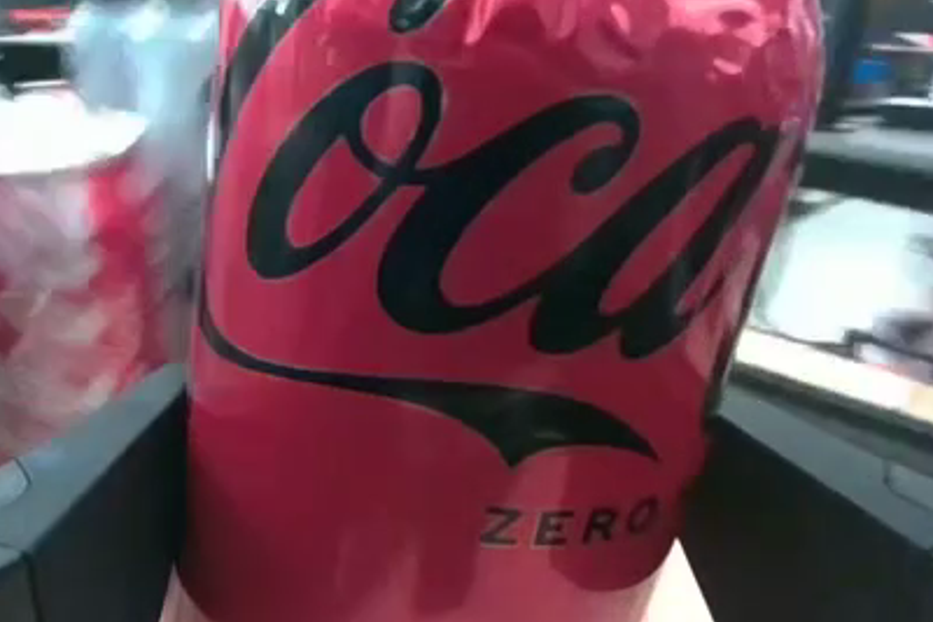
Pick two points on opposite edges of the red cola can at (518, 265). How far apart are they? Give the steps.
Physical size ≈ 5.6 cm
Edges: (205, 234), (751, 289)
Size in pixels = √((751 - 205)² + (289 - 234)²) = 549 px
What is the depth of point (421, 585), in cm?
7.7
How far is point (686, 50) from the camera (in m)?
0.061
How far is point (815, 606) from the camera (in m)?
0.072
